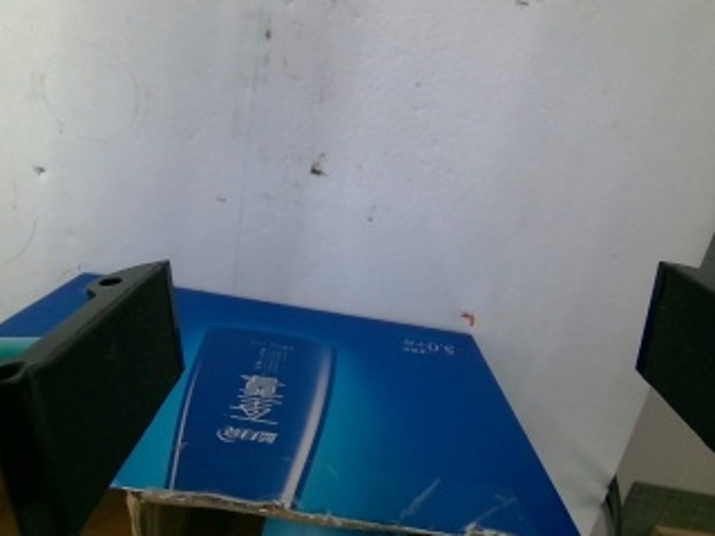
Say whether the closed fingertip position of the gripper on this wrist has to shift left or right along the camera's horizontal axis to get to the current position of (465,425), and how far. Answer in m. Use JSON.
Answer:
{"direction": "right", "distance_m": 0.037}

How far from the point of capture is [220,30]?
25.6cm

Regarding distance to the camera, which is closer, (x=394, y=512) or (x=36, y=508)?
(x=36, y=508)

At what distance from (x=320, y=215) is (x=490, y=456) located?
0.16 meters

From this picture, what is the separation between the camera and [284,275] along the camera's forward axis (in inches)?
11.81

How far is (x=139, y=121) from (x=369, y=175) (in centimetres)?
13.1

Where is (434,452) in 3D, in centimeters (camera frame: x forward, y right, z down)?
(19.5, 3.1, 7.4)

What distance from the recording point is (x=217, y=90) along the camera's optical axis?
0.27m

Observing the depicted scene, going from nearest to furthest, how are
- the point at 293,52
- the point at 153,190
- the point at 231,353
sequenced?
the point at 231,353 < the point at 293,52 < the point at 153,190

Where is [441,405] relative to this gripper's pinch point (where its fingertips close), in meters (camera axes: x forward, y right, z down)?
(0.118, 0.028, 0.063)

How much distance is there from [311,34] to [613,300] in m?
0.25

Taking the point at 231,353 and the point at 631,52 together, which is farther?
the point at 631,52

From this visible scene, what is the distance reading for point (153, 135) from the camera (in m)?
0.27

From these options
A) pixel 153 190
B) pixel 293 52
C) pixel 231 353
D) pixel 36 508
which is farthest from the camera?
pixel 153 190

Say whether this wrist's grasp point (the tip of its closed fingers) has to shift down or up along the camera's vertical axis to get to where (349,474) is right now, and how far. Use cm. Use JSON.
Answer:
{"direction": "down", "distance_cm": 7.2}

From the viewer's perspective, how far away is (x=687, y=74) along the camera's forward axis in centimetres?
27.3

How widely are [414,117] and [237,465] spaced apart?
0.20m

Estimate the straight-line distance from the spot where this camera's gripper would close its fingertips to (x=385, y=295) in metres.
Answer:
0.20

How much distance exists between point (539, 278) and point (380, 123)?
0.14m

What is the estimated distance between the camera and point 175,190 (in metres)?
0.28

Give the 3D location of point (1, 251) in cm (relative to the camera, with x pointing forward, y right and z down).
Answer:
(28.7, -21.0, -1.0)

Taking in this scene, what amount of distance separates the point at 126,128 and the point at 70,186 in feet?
0.16

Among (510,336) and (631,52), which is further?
(510,336)

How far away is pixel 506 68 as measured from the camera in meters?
0.27

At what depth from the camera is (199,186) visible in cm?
28.1

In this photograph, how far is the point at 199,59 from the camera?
0.26 meters

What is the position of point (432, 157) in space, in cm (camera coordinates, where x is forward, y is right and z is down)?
(28.1, 4.4, -6.4)
